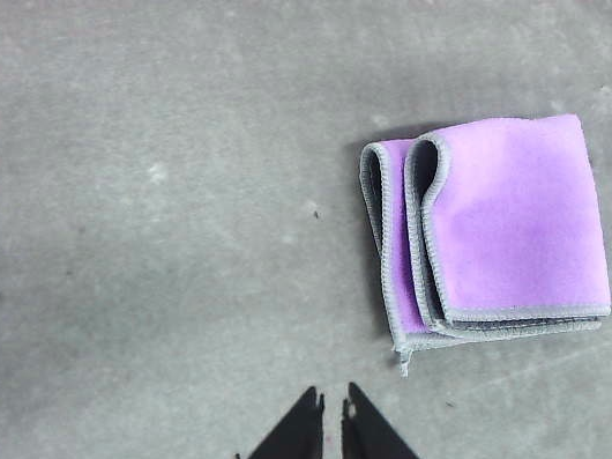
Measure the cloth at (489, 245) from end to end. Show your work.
Actual size ~ 11.8 cm
Opposite edges: (465, 124), (508, 339)
Size in pixels = sqrt((508 - 465)**2 + (339 - 124)**2) = 219 px
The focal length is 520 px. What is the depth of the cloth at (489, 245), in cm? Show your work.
Distance from the camera = focal length * actual size / size in pixels = 520 * 11.8 / 219 = 28.0 cm
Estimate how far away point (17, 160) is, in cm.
23.8
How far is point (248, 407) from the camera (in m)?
0.25
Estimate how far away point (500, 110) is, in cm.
33.4
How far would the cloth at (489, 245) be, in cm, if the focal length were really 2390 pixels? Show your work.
Distance from the camera = focal length * actual size / size in pixels = 2390 * 11.8 / 219 = 128.8 cm
